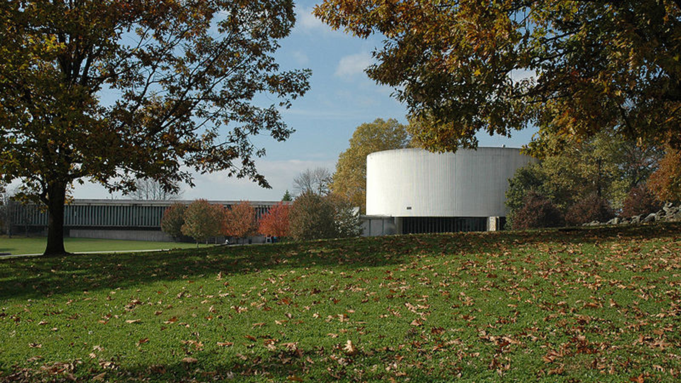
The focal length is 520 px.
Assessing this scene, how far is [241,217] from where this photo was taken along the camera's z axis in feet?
197

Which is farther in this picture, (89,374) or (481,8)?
(481,8)

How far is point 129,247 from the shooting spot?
180ft

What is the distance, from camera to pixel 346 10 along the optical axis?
13.1 meters

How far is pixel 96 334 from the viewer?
26.1ft

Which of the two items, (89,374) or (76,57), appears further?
(76,57)

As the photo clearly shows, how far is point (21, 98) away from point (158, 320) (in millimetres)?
9546

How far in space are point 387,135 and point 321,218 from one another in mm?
27130

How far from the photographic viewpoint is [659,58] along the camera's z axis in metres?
8.93

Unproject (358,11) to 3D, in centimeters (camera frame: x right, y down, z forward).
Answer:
(46, -459, 1311)

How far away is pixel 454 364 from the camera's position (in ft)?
20.2

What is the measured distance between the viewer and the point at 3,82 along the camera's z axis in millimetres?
13984

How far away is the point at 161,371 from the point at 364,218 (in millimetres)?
48848

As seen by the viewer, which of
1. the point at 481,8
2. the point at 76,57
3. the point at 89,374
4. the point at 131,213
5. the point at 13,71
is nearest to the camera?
the point at 89,374

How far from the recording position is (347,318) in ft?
26.5

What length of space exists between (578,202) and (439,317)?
4047cm

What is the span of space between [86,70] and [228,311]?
13.3 meters

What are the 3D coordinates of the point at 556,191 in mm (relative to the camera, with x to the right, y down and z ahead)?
(19848, 20, 47250)

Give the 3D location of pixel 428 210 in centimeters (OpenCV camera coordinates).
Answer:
(884, 195, 5184)

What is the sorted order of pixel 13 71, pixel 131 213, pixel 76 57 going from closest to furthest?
pixel 13 71 → pixel 76 57 → pixel 131 213

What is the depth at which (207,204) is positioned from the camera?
192 ft

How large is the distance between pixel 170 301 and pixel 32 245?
5526 cm

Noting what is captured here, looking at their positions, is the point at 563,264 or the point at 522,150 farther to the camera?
the point at 522,150
